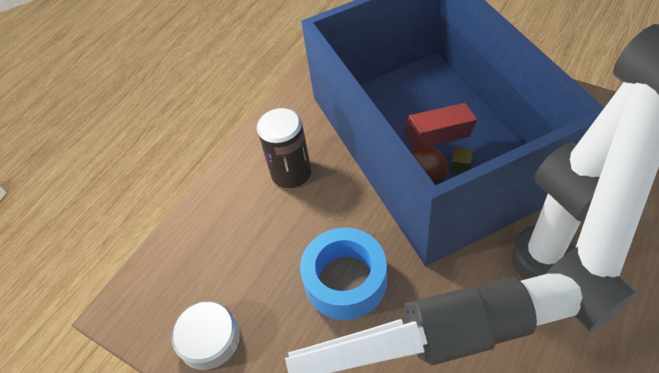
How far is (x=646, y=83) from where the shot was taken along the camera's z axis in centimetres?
52.1

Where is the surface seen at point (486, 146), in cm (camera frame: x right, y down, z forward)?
(25.2, -6.4, 89.3)

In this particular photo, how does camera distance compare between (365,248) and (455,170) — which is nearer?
(365,248)

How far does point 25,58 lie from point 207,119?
93.6cm

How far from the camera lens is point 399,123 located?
3.083 feet

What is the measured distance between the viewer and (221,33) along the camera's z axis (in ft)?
7.619

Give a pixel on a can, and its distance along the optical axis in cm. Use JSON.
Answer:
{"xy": [205, 335], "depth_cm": 71.9}

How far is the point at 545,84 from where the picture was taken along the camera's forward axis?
2.522ft

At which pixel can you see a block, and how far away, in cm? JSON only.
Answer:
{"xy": [440, 126], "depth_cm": 80.5}

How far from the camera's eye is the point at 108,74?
2237 mm

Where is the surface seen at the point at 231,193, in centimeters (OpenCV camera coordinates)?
(-15.6, 1.2, 89.1)

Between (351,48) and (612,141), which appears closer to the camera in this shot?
(612,141)

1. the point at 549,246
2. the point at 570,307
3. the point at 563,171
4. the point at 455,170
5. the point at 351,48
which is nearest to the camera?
the point at 570,307

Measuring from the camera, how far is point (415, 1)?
914 mm

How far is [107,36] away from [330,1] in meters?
0.966

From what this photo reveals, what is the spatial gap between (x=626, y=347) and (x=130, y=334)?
648mm

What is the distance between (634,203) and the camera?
0.530 meters

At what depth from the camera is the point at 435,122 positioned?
808mm

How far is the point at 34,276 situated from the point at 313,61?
1307 millimetres
